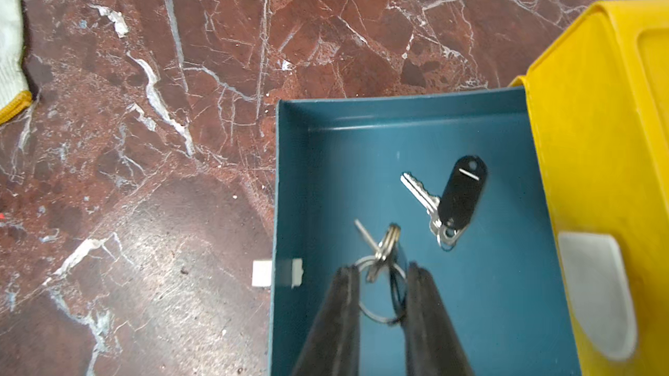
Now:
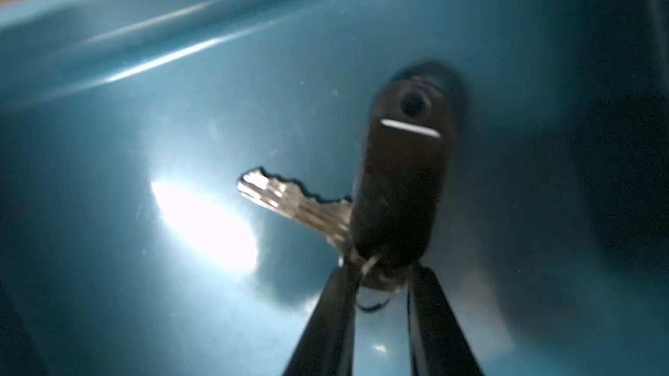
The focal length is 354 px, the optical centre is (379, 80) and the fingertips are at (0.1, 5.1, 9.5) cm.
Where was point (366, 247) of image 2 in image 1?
[444, 218]
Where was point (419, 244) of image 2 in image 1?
[466, 221]
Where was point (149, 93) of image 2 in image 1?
[375, 136]
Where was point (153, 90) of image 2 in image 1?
[376, 135]
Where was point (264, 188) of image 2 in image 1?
[409, 180]
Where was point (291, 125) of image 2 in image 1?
[422, 160]
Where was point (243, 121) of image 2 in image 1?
[406, 154]
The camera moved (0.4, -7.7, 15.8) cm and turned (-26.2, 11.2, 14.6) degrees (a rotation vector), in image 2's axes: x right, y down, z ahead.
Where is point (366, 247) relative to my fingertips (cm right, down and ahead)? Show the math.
In image 1: (444, 218)
Lens distortion: small
Without the rotation = (444, 218) rotated by (26.2, -11.2, -14.6) degrees = (382, 39)
Shift in y = 39 - 247 = -208 px
Pixels from centre = 39 - 80 = -41 px
Depth = (focal length × move down - pixels from centre × move ahead) / shift = (354 × (-7.7) - (-41) × 15.8) / (-208) = (-2725.8 - (-647.8)) / (-208) = -2078 / (-208) = 10.0 cm
Right of the camera ≈ -0.4 cm
Down from the camera ≈ 4.4 cm
Offset = (right, down, depth) - fingertips = (-0.4, 4.4, 10.0) - (0.1, 5.1, 9.5) = (-0.5, -0.7, 0.5) cm
Would the fingertips close on that exact spot? maybe
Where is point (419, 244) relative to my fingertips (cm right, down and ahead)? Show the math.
In image 1: (466, 221)
Lens distortion: small
Without the rotation = (466, 221) rotated by (26.2, -11.2, -14.6) degrees = (402, 36)
Shift in y = 36 - 244 = -208 px
Pixels from centre = 36 - 80 = -44 px
Depth = (focal length × move down - pixels from centre × move ahead) / shift = (354 × (-7.7) - (-44) × 15.8) / (-208) = (-2725.8 - (-695.2)) / (-208) = -2030.6 / (-208) = 9.8 cm
Right of the camera ≈ 1.1 cm
Down from the camera ≈ 4.2 cm
Offset = (right, down, depth) - fingertips = (1.1, 4.2, 9.8) - (0.1, 5.1, 9.5) = (1.0, -0.9, 0.3) cm
Would the fingertips close on that exact spot? maybe
